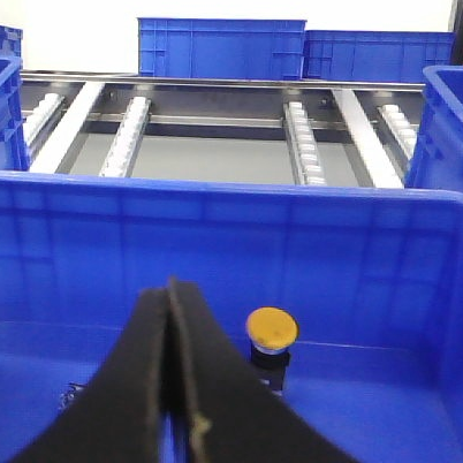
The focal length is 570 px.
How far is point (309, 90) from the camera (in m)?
1.099
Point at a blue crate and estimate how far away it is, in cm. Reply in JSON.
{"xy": [219, 48], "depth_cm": 146.1}
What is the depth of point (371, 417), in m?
0.455
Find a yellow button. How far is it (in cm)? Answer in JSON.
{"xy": [272, 329], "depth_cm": 43.3}
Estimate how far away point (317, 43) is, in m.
1.743
